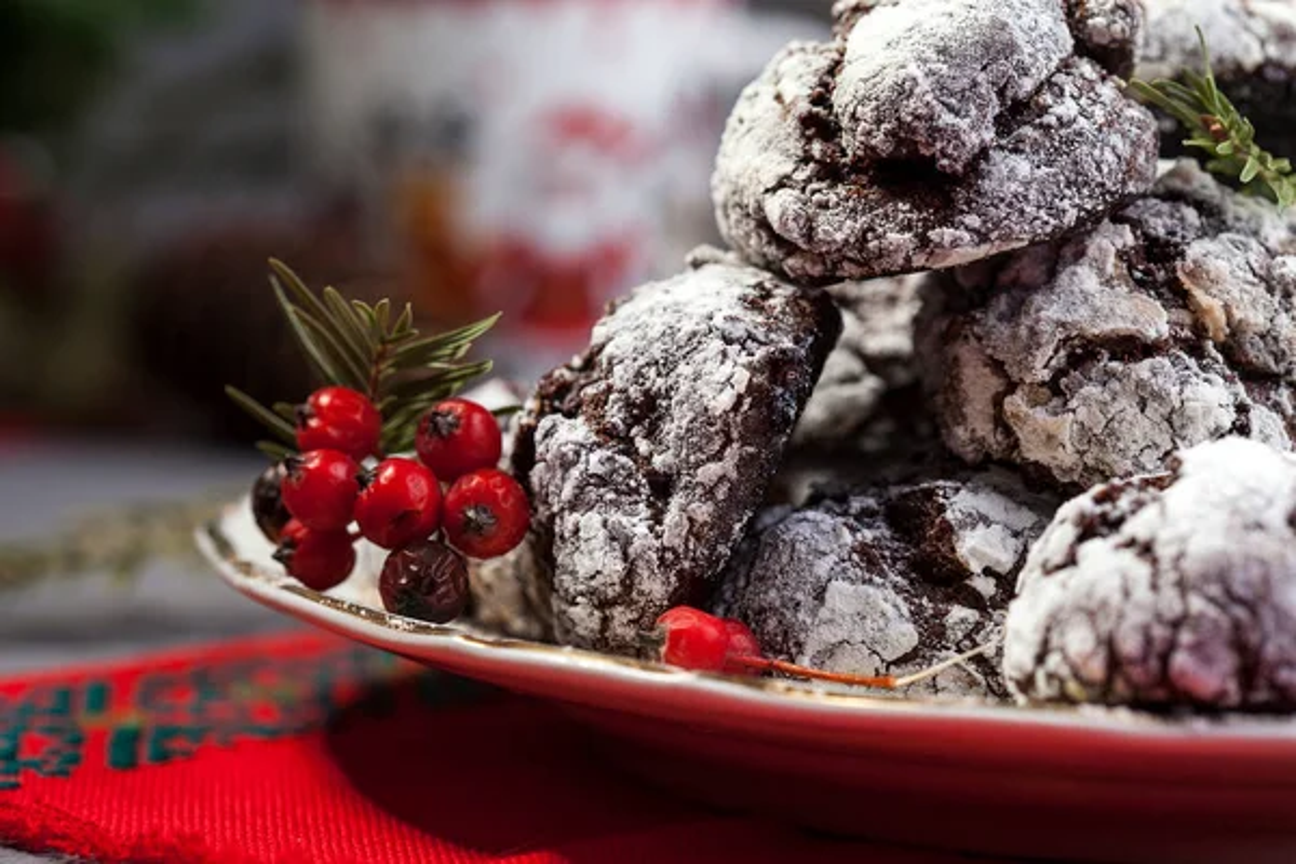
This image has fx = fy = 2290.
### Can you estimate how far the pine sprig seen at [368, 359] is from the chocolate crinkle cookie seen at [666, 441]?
2 inches

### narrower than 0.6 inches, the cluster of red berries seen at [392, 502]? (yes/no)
no

